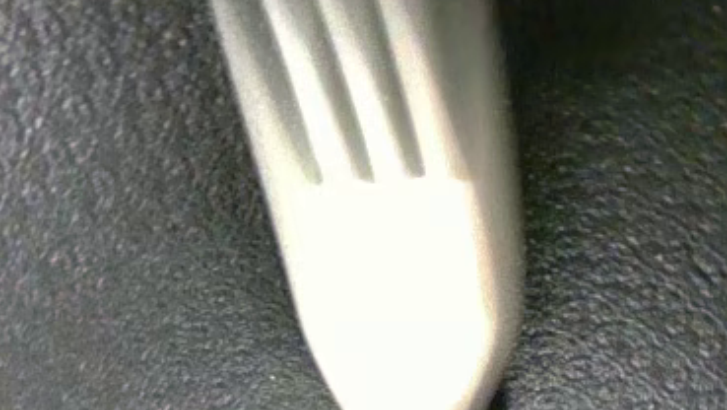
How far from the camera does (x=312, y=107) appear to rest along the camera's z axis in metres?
0.07

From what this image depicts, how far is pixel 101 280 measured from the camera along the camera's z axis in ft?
0.28

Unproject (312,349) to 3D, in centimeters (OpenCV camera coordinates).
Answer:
(-0.6, 1.9, 8.2)

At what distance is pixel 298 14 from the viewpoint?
7.0cm

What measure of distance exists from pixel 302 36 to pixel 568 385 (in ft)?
0.19

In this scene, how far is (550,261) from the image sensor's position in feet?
0.26

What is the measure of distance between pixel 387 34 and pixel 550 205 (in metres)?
0.03

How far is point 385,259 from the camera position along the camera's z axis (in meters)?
0.07

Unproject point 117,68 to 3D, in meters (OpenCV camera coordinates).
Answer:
(-0.028, -0.015, 0.076)

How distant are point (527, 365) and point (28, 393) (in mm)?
70

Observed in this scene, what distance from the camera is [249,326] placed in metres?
0.09

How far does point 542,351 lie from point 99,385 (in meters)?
0.06

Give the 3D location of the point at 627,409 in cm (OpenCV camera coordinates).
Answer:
(3.7, 2.9, 8.5)

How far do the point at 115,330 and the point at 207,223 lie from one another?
2.1 cm

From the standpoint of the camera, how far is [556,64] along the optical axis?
0.236ft

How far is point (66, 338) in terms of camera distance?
0.09 m

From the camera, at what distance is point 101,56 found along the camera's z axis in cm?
7.6

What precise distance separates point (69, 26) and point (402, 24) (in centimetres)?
3.7
